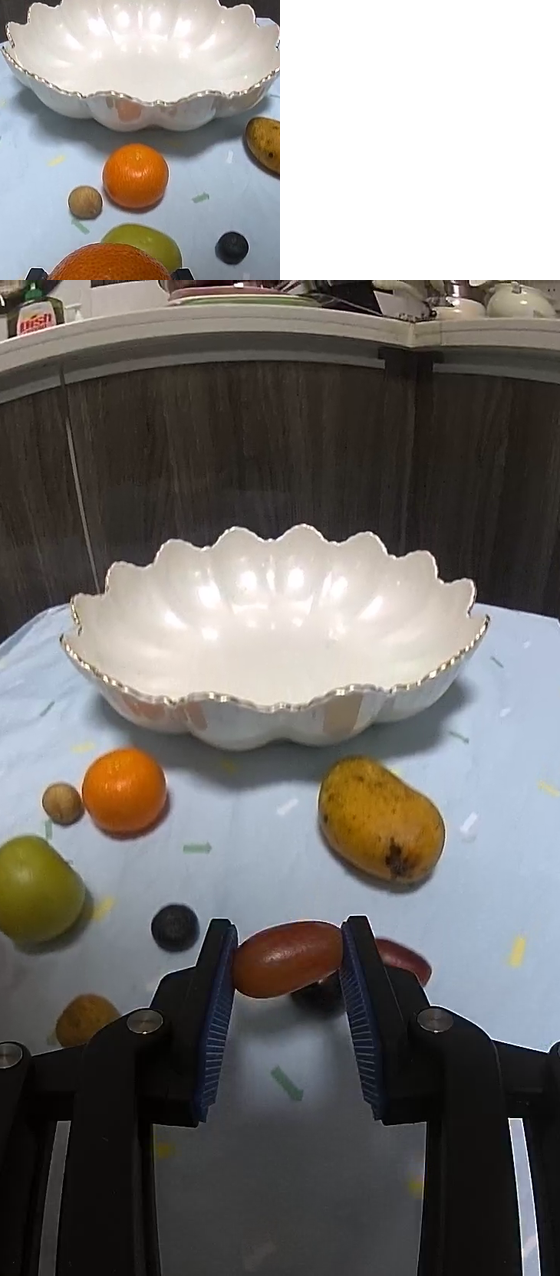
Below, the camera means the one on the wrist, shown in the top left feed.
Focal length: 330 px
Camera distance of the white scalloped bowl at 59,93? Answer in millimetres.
approx. 228 mm
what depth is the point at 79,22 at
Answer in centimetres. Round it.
approx. 39 cm
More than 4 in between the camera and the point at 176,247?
yep
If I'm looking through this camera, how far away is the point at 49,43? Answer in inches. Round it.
approx. 14 in
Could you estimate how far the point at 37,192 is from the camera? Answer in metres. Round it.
approx. 0.23 m
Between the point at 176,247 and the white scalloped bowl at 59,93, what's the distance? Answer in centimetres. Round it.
approx. 13 cm
